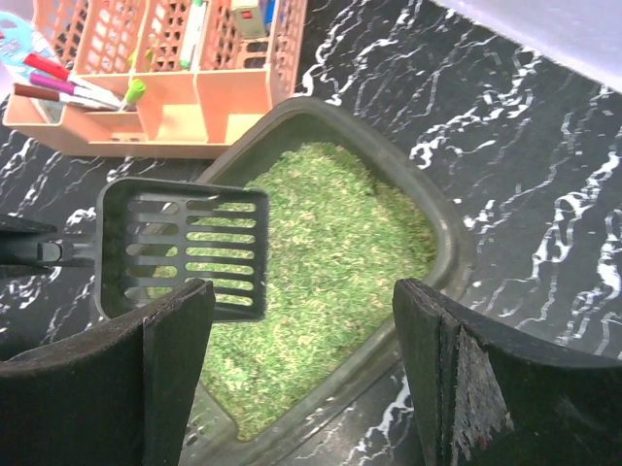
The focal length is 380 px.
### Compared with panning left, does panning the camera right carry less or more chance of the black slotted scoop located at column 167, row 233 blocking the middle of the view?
Less.

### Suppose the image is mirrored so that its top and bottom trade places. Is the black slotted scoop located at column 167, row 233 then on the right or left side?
Left.

